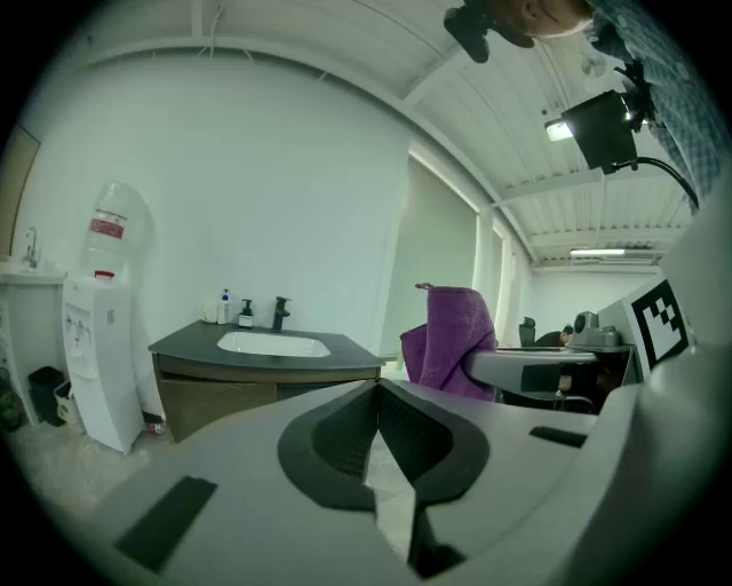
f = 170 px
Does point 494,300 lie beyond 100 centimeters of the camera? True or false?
True.
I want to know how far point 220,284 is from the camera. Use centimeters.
73.3
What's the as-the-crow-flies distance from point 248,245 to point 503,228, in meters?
3.627
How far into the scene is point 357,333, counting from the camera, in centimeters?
116.7
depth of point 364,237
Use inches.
45.4
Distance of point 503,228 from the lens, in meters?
2.552
